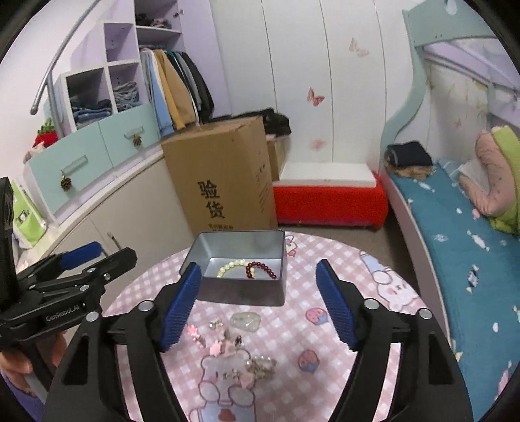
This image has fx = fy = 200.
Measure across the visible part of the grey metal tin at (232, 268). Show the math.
Physical span ~ 11.5 cm
Opposite edges: (231, 304), (234, 230)
Span in the image = sqrt((234 - 231)**2 + (304 - 230)**2) = 74 px
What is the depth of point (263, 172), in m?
1.018
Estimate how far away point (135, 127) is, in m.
0.814
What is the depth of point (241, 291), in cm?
25.5
